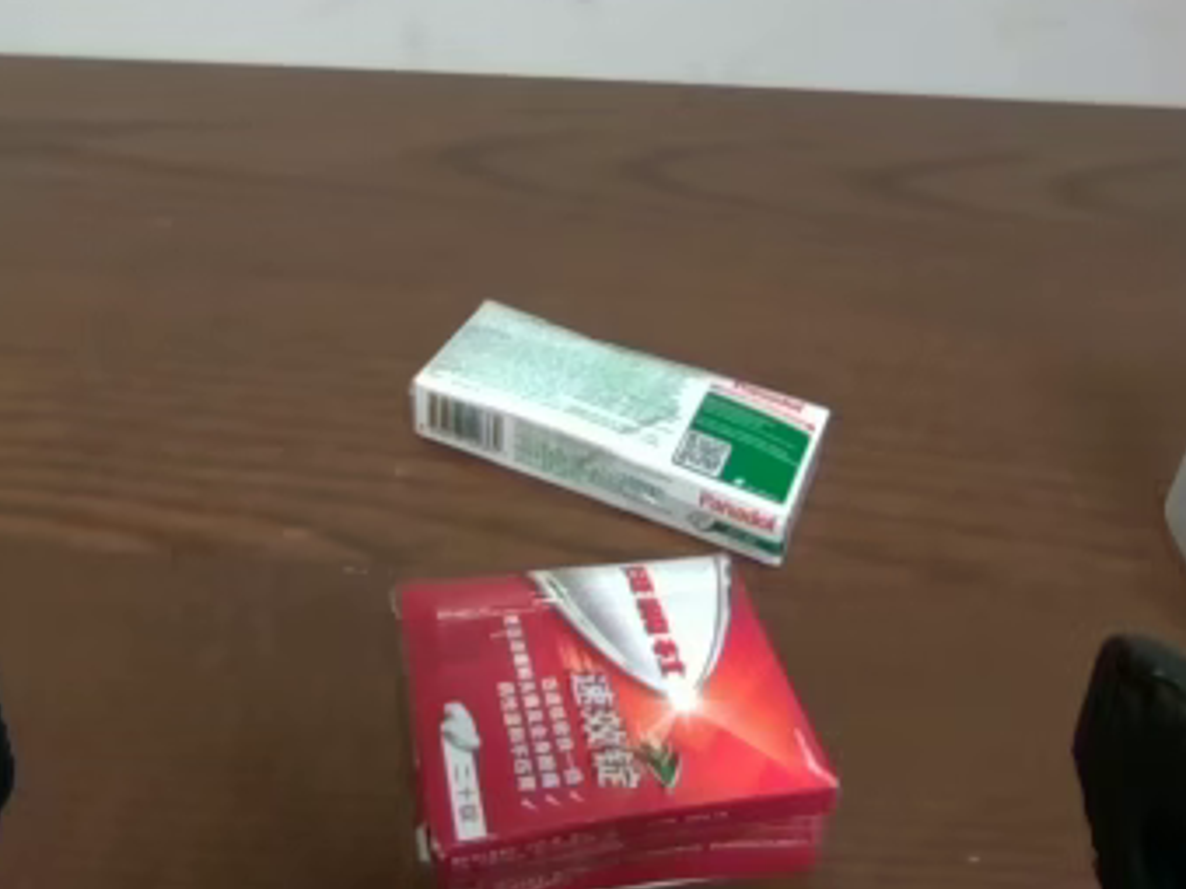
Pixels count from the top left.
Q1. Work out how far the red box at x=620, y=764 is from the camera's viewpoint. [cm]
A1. 23.3 centimeters

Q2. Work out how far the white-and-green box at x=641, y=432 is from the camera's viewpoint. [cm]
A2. 33.1 centimeters

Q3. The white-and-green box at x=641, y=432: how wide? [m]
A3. 0.046 meters

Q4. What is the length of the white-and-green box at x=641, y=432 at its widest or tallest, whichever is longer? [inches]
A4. 4.6 inches

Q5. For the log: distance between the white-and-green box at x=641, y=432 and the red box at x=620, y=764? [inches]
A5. 4.5 inches

